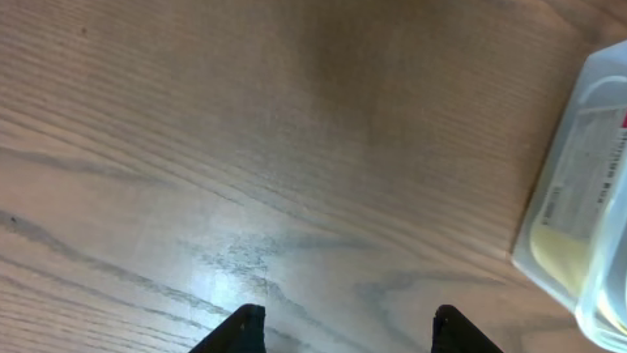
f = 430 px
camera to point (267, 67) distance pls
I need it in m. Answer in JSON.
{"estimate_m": 0.28}
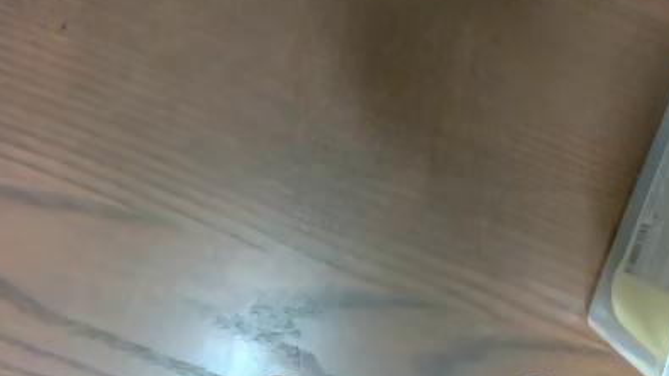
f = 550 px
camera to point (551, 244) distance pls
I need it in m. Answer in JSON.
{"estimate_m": 0.29}
